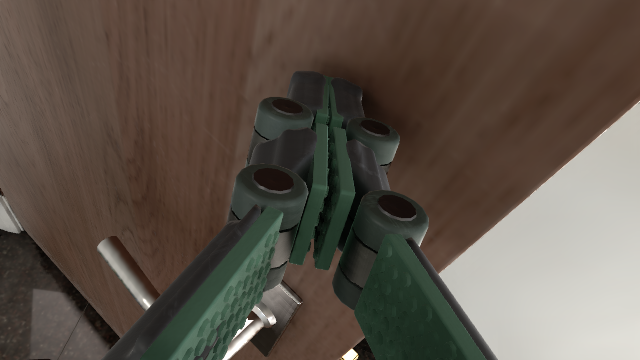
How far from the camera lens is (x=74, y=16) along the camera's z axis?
31.5 centimetres

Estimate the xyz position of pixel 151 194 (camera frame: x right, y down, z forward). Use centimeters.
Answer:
(-13.6, 1.2, 41.7)

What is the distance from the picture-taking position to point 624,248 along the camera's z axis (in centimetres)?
76.4

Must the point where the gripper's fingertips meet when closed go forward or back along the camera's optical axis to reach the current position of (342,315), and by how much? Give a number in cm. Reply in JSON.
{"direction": "forward", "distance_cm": 12.9}

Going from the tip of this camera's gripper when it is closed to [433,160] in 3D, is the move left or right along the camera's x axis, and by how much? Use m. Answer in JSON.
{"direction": "right", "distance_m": 0.039}

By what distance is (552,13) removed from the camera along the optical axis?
0.121 metres

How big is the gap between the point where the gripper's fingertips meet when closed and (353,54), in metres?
0.028

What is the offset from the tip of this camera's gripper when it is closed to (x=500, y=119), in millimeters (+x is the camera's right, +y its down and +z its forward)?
(52, 0, -22)

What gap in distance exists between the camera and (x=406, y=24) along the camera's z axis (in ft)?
0.494

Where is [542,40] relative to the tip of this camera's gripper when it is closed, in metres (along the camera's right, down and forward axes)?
(0.054, -0.017, -0.044)

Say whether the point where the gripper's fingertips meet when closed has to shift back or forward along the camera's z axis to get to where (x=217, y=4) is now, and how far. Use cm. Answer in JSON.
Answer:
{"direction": "forward", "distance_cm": 3.8}

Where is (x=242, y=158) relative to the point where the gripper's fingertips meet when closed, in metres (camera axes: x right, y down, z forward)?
(-0.041, 0.006, 0.101)

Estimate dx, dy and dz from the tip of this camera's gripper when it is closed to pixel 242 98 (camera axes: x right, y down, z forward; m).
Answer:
(-0.035, -0.021, 0.067)

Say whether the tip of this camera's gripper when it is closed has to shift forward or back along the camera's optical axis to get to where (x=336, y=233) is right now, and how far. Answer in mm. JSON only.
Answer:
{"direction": "back", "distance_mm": 47}

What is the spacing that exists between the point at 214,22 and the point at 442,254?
0.438 feet

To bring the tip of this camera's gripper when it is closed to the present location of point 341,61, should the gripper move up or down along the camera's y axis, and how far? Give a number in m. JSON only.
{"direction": "up", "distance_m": 0.024}

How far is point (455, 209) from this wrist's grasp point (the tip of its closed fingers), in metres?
0.056

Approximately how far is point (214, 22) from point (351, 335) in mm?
193

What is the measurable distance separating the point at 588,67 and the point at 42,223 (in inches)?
43.12

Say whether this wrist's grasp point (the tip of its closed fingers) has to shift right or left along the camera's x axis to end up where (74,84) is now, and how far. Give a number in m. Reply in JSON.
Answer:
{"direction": "left", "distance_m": 0.185}
